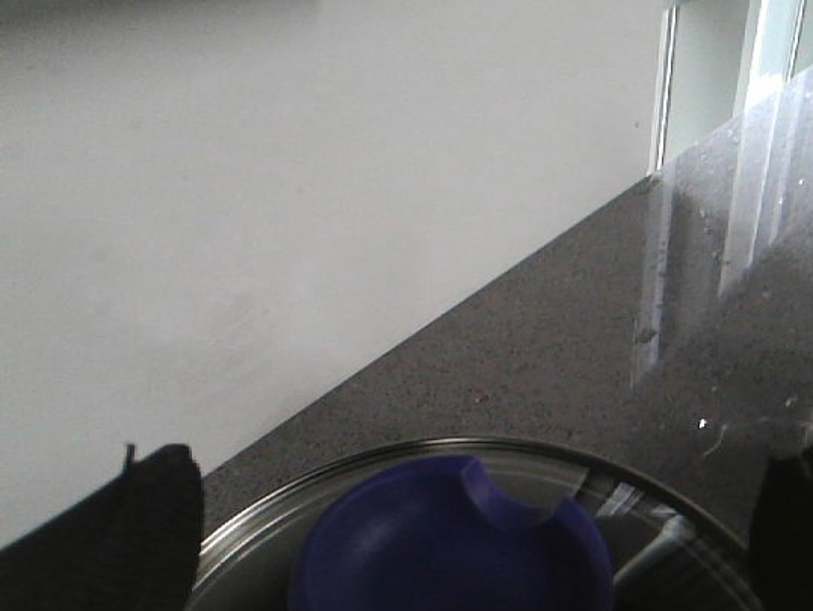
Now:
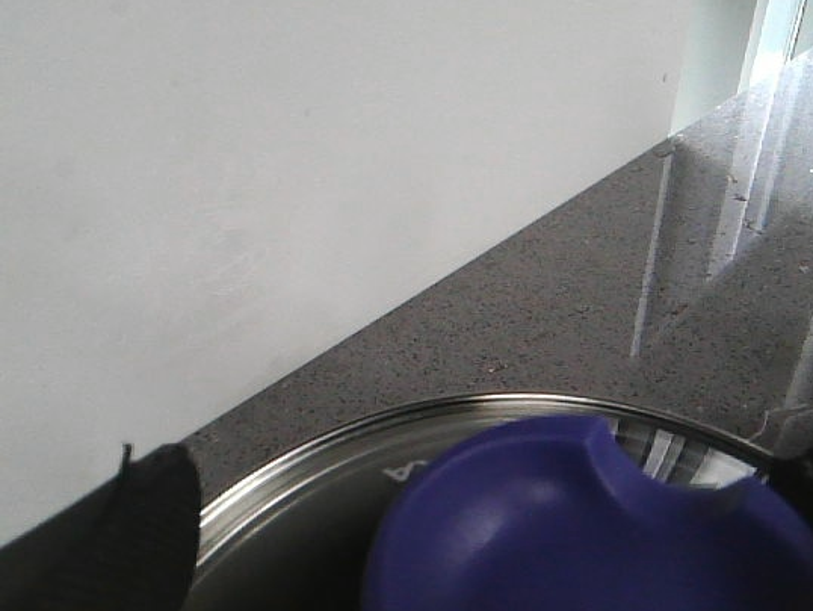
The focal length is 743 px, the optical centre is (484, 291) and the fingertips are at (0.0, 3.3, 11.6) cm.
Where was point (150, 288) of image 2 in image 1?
[173, 345]
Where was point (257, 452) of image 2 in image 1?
[271, 482]
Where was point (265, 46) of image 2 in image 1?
[261, 137]
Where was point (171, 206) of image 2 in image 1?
[187, 276]
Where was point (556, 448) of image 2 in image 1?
[439, 477]
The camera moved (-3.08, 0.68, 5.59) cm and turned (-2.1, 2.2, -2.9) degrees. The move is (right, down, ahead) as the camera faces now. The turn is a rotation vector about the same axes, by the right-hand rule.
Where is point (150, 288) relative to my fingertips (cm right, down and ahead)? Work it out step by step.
In image 1: (173, 345)
Lens distortion: small
Without the rotation = (173, 345) rotated by (2.1, -2.2, 2.9) degrees = (138, 302)
Disparity in y = 302 − 288 = 14 px
Pixels from centre = 302 − 291 = 11 px
Depth = (focal length × move down − pixels from centre × move ahead) ÷ disparity = (743 × 0.68 − 11 × 5.59) ÷ 14 = (505.24 − 61.49) ÷ 14 = 443.75 ÷ 14 = 31.7 cm
Right of the camera ≈ -14.1 cm
Down from the camera ≈ -0.2 cm
Offset = (right, down, depth) − fingertips = (-14.1, -0.2, 31.7) − (0.0, 3.3, 11.6) = (-14.1, -3.5, 20.1) cm
Would closing now pinch that exact spot? no
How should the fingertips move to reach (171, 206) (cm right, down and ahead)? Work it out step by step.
In image 1: (187, 276)
Lens distortion: small
Without the rotation = (187, 276) rotated by (2.1, -2.2, 2.9) degrees = (155, 232)
Disparity in y = 232 − 206 = 26 px
Pixels from centre = 232 − 291 = -59 px
Depth = (focal length × move down − pixels from centre × move ahead) ÷ disparity = (743 × 0.68 − (-59) × 5.59) ÷ 26 = (505.24 − (-329.81)) ÷ 26 = 835.05 ÷ 26 = 32.1 cm
Right of the camera = (x − centre x) × depth ÷ focal length = (171 − 484) × 32.1 ÷ 743 = -13.5 cm
Down from the camera = (y − centre y) × depth ÷ focal length = (206 − 291) × 32.1 ÷ 743 = -3.7 cm
Offset = (right, down, depth) − fingertips = (-13.5, -3.7, 32.1) − (0.0, 3.3, 11.6) = (-13.5, -7.0, 20.5) cm
Would closing now pinch that exact spot? no
